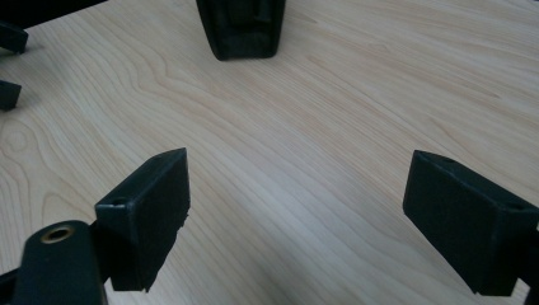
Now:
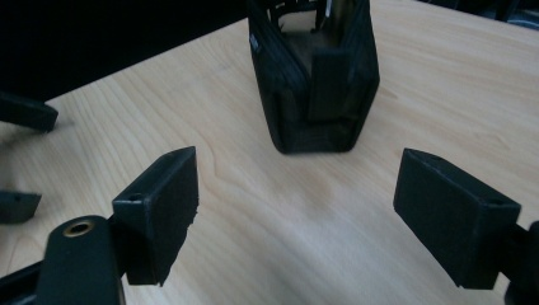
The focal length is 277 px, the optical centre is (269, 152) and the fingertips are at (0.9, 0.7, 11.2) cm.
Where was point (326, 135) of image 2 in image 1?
[250, 40]
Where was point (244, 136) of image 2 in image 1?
[191, 50]
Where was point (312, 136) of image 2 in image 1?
[240, 42]
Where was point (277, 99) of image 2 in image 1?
[207, 5]
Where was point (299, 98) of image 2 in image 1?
[223, 3]
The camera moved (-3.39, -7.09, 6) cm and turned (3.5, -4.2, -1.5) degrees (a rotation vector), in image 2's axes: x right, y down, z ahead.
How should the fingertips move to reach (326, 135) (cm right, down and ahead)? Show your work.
Same point in image 1: (250, 40)
Lens distortion: small
With the camera's turn undone = (250, 40) rotated by (-3.5, 4.2, 1.5) degrees = (273, 59)
Disparity in y = 59 − 135 = -76 px
Pixels from centre = 59 − 152 = -93 px
Depth = (focal length × move down − pixels from centre × move ahead) / disparity = (277 × (-7.09) − (-93) × 6) / (-76) = (-1963.93 − (-558)) / (-76) = -1405.93 / (-76) = 18.5 cm
Right of the camera = (x − centre x) × depth / focal length = (326 − 269) × 18.5 / 277 = 3.8 cm
Down from the camera = (y − centre y) × depth / focal length = (135 − 152) × 18.5 / 277 = -1.1 cm
Offset = (right, down, depth) − fingertips = (3.8, -1.1, 18.5) − (0.9, 0.7, 11.2) = (2.9, -1.8, 7.3) cm
Is that point where the fingertips would close? no
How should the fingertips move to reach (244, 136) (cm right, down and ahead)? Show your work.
Same point in image 1: (191, 50)
Lens distortion: small
With the camera's turn undone = (191, 50) rotated by (-3.5, 4.2, 1.5) degrees = (216, 69)
Disparity in y = 69 − 136 = -67 px
Pixels from centre = 69 − 152 = -83 px
Depth = (focal length × move down − pixels from centre × move ahead) / disparity = (277 × (-7.09) − (-83) × 6) / (-67) = (-1963.93 − (-498)) / (-67) = -1465.93 / (-67) = 21.9 cm
Right of the camera = (x − centre x) × depth / focal length = (244 − 269) × 21.9 / 277 = -2.0 cm
Down from the camera = (y − centre y) × depth / focal length = (136 − 152) × 21.9 / 277 = -1.3 cm
Offset = (right, down, depth) − fingertips = (-2.0, -1.3, 21.9) − (0.9, 0.7, 11.2) = (-2.9, -2.0, 10.7) cm
Is that point where the fingertips would close? no
